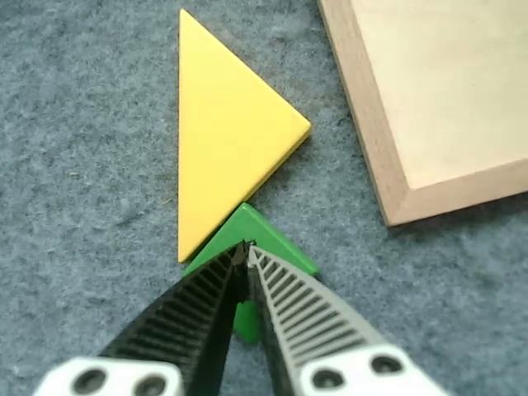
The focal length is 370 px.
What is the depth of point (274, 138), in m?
0.134
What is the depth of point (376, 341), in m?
0.081
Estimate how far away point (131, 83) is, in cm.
15.7
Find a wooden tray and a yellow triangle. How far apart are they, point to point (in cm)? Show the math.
Wooden tray: pixel (433, 69), depth ≈ 13.3 cm
Yellow triangle: pixel (239, 129), depth ≈ 13.7 cm
Offset in the image plane ≈ 7.2 cm
Depth offset = 13.7 - 13.3 = 0.4 cm
Total distance = sqrt(offset in the image plane^2 + depth offset^2) = sqrt(7.2^2 + 0.4^2) = 7.2 cm
